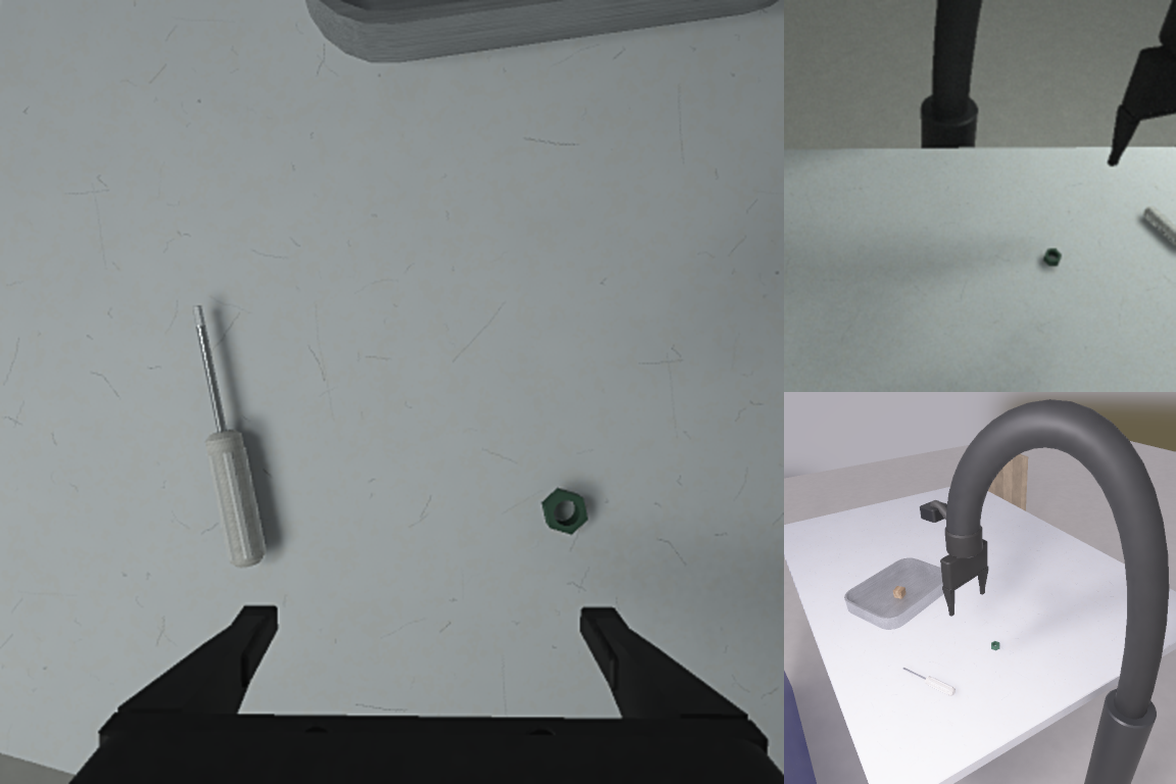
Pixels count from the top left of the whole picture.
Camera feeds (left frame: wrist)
depth reading for the screwdriver @ (x=230, y=474) (inches) ... 12.0
straight-line distance the screwdriver @ (x=230, y=474) to the nut @ (x=568, y=523) (inches) ... 6.6
the spot at pixel (x=420, y=284) observed depth (inches) ... 12.5
